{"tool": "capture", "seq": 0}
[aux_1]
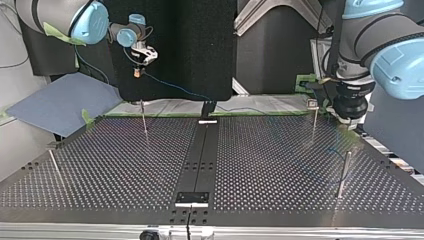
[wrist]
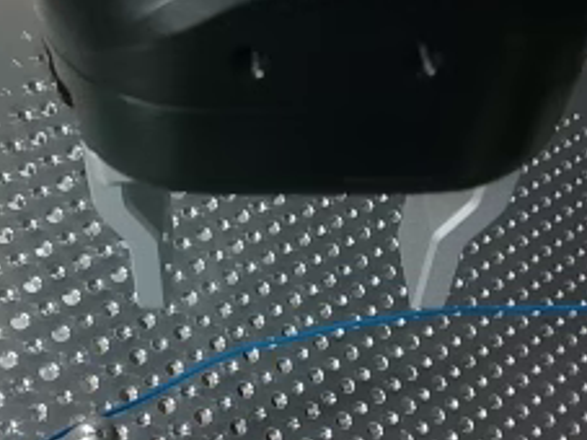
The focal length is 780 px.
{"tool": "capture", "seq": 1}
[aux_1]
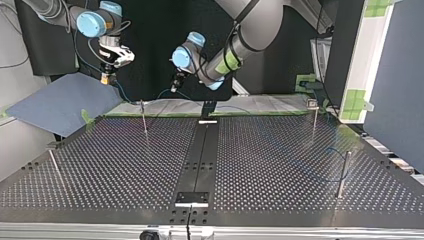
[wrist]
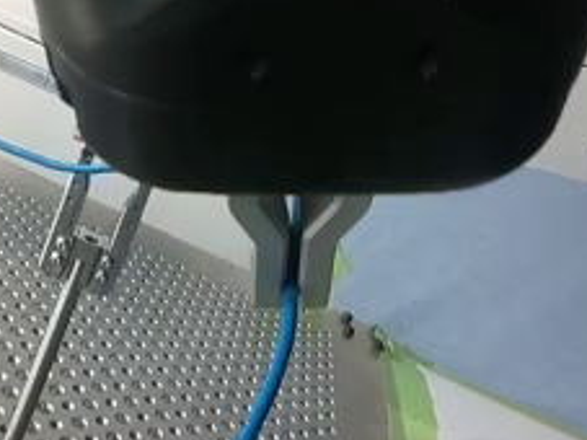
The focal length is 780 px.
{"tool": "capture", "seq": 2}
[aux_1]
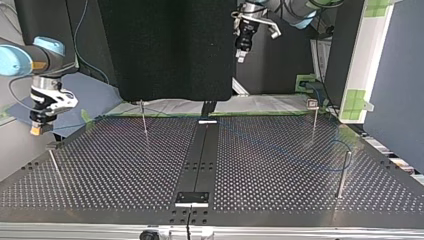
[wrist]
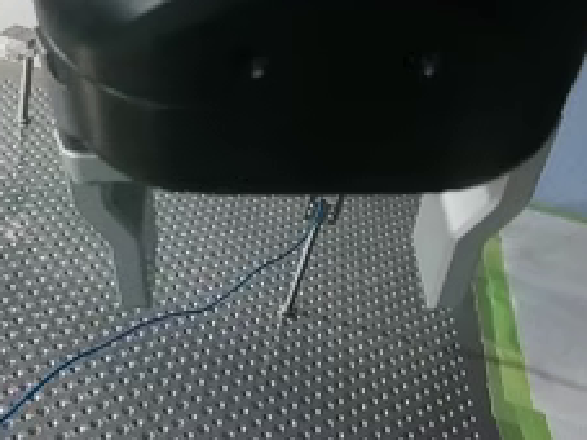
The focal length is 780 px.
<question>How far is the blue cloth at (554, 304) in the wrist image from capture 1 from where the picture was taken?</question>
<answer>98.6 cm</answer>
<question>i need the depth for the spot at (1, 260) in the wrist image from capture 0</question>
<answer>37.4 cm</answer>
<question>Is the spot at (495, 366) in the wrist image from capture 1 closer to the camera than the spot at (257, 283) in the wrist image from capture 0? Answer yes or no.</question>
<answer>no</answer>
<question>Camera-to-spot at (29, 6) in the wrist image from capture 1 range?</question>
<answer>112.8 cm</answer>
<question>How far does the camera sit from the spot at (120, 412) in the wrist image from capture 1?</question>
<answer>43.3 cm</answer>
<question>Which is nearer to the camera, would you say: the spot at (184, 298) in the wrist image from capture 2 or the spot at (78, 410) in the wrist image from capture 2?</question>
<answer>the spot at (78, 410) in the wrist image from capture 2</answer>
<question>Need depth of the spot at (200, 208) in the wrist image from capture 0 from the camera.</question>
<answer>43.9 cm</answer>
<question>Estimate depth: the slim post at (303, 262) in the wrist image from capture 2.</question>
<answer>71.9 cm</answer>
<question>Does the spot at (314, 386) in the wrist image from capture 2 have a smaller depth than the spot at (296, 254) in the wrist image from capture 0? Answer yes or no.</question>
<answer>no</answer>
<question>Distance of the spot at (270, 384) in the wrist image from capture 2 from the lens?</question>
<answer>65.9 cm</answer>
